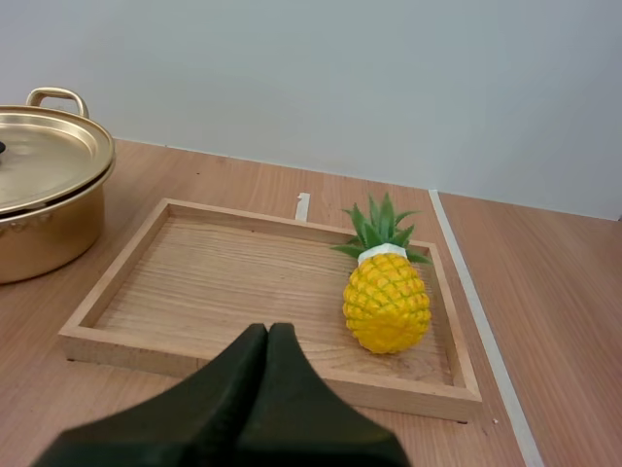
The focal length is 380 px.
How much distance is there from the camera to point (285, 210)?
40.8cm

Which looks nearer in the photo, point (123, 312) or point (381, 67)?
point (123, 312)

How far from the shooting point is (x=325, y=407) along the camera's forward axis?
6.5 cm

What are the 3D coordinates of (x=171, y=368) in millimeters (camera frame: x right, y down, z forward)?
(-89, 82, 235)

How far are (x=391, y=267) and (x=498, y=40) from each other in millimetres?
297

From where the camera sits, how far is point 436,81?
41.6 centimetres

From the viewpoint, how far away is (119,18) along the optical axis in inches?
15.78

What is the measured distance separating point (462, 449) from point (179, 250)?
25.5cm

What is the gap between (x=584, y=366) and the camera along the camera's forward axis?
29.6 centimetres

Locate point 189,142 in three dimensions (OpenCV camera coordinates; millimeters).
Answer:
(-159, -121, 481)

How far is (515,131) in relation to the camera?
0.443 metres

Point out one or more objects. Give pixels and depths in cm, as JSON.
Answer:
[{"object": "shallow wooden tray", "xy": [125, 348], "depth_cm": 22.8}, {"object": "yellow toy pineapple", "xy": [387, 302], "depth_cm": 23.5}]

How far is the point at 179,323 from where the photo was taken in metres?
0.262

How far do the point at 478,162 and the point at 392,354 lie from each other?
0.307m

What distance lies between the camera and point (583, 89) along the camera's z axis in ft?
1.348

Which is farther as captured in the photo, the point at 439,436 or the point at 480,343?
the point at 480,343

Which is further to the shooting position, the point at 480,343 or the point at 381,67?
the point at 381,67

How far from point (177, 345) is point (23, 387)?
9.1 centimetres
